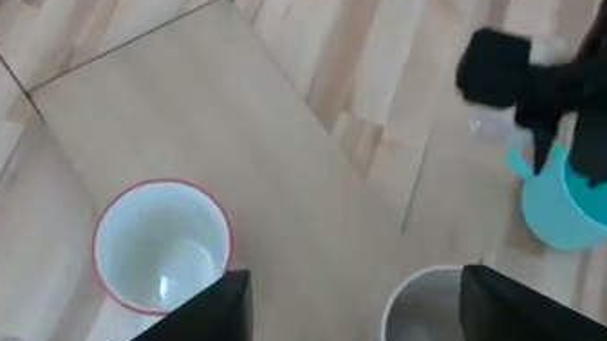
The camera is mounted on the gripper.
closest to lens, the surface at (219, 148) or the surface at (447, 132):
surface at (219, 148)
closest to lens, the surface at (421, 36) or the surface at (194, 35):
surface at (194, 35)
estimated depth of the surface at (427, 235) (centimetres):
53.1
sensor-to-surface at (100, 168) distance (centimetres):
47.4
